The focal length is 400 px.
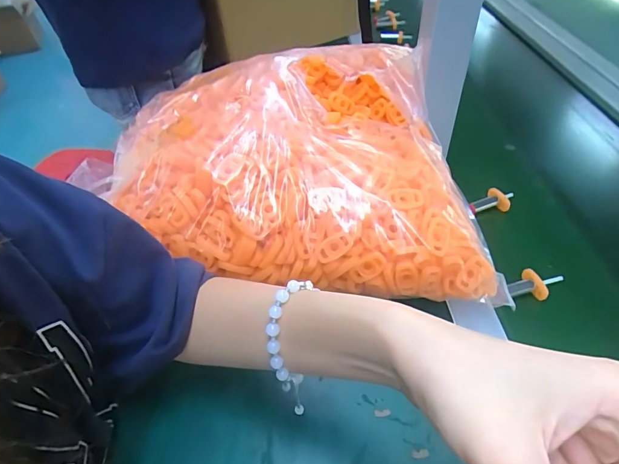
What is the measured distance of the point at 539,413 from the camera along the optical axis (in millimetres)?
148

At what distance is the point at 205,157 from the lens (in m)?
0.346

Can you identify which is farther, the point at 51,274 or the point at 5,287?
the point at 51,274

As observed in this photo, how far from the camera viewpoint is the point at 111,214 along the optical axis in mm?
263

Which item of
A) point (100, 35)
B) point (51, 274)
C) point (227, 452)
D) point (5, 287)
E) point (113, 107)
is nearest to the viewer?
point (5, 287)

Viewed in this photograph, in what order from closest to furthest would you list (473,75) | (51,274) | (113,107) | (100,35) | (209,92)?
(51,274)
(209,92)
(100,35)
(113,107)
(473,75)

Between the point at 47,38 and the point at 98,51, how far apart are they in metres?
2.027

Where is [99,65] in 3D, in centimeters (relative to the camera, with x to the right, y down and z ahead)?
(-30.8, -24.4, 58.9)

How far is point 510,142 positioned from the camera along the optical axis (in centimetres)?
104.9

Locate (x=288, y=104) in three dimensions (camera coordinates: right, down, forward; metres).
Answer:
(-0.020, -0.120, 0.380)

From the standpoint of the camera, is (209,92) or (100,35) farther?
(100,35)

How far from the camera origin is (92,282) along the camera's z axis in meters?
0.245

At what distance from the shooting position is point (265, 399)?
328 millimetres

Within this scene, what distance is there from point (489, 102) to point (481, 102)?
0.059ft

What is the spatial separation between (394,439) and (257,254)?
0.181m

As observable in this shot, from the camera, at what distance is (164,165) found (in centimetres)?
35.3

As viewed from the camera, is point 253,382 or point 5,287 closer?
point 5,287

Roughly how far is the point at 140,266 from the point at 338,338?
14.4 cm

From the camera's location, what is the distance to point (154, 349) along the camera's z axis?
0.912 feet

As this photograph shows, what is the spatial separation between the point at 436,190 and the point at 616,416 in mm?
229

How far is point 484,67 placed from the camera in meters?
0.887

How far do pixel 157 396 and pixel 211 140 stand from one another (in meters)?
0.225

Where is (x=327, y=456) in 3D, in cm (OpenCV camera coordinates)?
(1.4, 16.9, 30.4)
